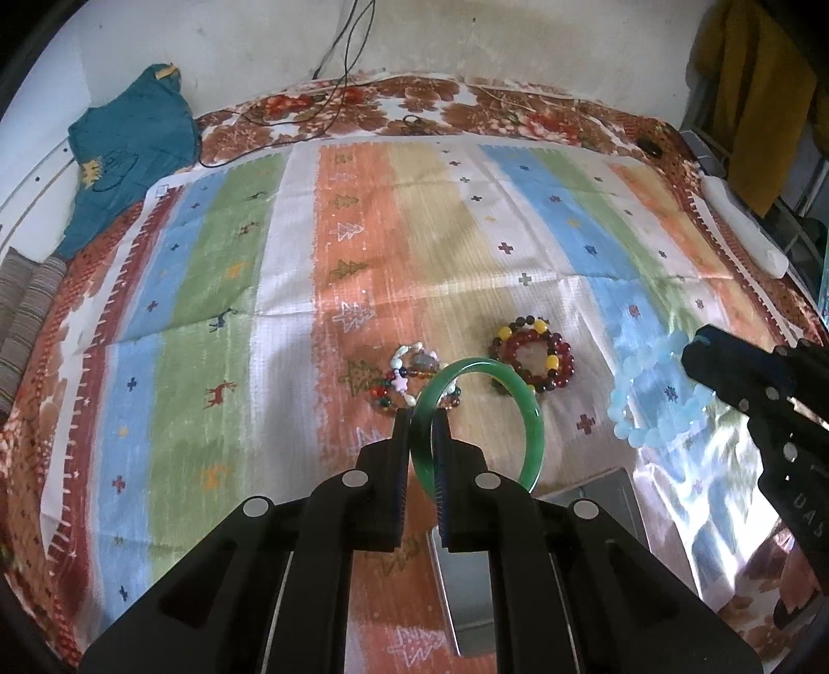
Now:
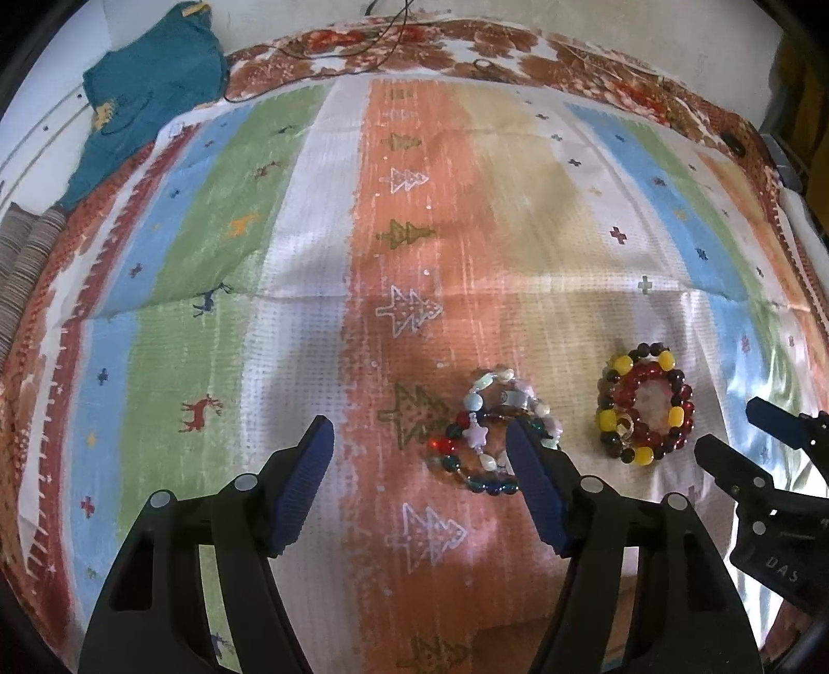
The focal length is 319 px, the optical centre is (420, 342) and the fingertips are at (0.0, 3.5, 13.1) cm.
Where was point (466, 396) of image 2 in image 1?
[391, 360]
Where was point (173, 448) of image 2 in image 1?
[198, 421]
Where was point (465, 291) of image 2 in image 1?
[389, 300]
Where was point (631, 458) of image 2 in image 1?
[518, 395]
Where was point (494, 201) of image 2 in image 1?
[409, 238]
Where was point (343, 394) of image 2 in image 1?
[315, 368]
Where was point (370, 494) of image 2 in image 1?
[336, 425]
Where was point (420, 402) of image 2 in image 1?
[363, 369]
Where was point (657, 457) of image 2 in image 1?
[539, 391]
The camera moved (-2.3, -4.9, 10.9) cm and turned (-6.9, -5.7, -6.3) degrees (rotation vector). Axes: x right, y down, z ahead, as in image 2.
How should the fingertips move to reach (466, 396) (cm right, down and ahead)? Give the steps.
Match in image 1: (391, 360)
Lens distortion: small
Without the rotation = (391, 360) rotated by (6.9, 5.7, 6.3) degrees = (423, 320)
Disparity in y = 320 - 396 = -76 px
Pixels from centre = 320 - 342 = -22 px
Depth = (focal length * move down - pixels from centre * move ahead) / disparity = (319 * (-4.9) - (-22) * 10.9) / (-76) = (-1563.1 - (-239.8)) / (-76) = -1323.3 / (-76) = 17.4 cm
Right of the camera = (x - centre x) * depth / focal length = (466 - 420) * 17.4 / 319 = 2.5 cm
Down from the camera = (y - centre y) * depth / focal length = (396 - 342) * 17.4 / 319 = 2.9 cm
Offset = (right, down, depth) - fingertips = (2.5, 2.9, 17.4) - (0.0, 3.5, 13.1) = (2.5, -0.6, 4.3) cm
Is that point where the fingertips would close? no
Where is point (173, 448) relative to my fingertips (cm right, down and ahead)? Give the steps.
Match in image 1: (198, 421)
Lens distortion: too large to triangulate
Depth by eye ~ 15.4 cm
Right of the camera ~ -16.2 cm
Down from the camera ~ 7.0 cm
Offset = (right, down, depth) - fingertips = (-16.2, 7.0, 15.4) - (0.0, 3.5, 13.1) = (-16.2, 3.5, 2.3) cm
Is that point where the fingertips would close? no
